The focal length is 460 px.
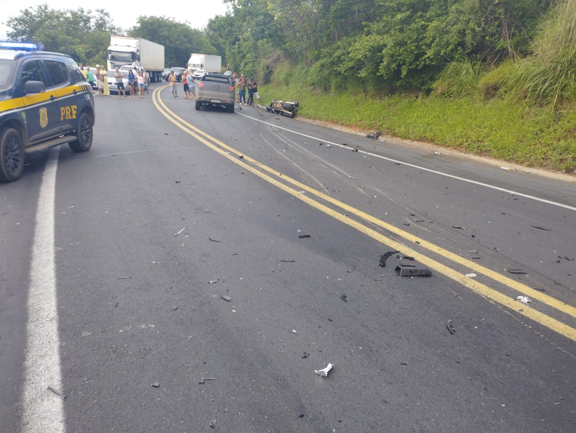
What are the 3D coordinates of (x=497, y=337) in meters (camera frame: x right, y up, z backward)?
(1.75, -1.01, -3.86)

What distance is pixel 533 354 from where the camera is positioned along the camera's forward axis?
11.9 ft

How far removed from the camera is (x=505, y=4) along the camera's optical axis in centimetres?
1544

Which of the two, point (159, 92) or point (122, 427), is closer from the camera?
point (122, 427)

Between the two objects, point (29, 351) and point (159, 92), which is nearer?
point (29, 351)

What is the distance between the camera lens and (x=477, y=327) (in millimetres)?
4000

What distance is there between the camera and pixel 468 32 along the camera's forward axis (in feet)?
52.8

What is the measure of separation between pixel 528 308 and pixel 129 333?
3577mm

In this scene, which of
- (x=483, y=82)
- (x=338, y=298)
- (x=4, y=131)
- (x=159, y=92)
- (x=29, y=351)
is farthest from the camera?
(x=159, y=92)

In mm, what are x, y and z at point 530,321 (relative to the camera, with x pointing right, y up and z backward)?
(2151, -932, -4101)

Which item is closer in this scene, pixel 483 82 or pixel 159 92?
pixel 483 82

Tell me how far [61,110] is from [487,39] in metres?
14.0

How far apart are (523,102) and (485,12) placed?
13.0 ft

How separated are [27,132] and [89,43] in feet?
254

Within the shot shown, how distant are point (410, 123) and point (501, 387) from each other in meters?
14.9

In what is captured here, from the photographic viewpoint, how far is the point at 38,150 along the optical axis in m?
8.45

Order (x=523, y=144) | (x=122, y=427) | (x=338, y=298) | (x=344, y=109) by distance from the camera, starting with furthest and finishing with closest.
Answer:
1. (x=344, y=109)
2. (x=523, y=144)
3. (x=338, y=298)
4. (x=122, y=427)

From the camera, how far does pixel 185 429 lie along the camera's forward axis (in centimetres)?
281

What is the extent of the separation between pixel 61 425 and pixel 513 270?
463cm

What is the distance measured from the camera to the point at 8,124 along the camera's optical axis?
25.2 ft

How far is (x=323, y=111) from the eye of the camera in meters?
23.0

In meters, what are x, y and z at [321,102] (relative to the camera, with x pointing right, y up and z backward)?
(1.77, 6.04, -24.43)

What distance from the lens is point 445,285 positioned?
475cm
